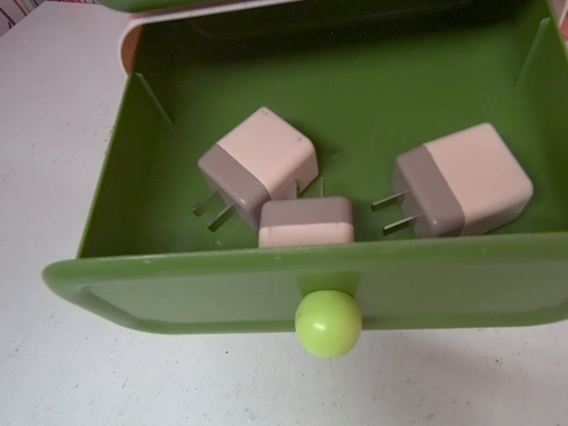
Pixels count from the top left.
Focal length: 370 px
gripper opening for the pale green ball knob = 0.022 m
